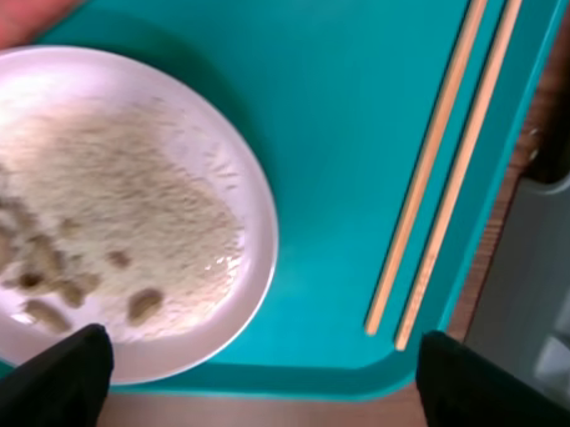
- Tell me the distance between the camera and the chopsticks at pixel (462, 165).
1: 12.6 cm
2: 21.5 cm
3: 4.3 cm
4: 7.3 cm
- 2
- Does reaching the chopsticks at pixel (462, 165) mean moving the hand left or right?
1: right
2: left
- 1
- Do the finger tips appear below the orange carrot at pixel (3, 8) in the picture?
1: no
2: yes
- 2
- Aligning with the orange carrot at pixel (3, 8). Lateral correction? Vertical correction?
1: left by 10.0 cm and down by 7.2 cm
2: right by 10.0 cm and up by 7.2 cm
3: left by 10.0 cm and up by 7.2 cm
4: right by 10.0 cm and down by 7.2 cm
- 3
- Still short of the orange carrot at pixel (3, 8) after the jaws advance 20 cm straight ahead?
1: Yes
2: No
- 2
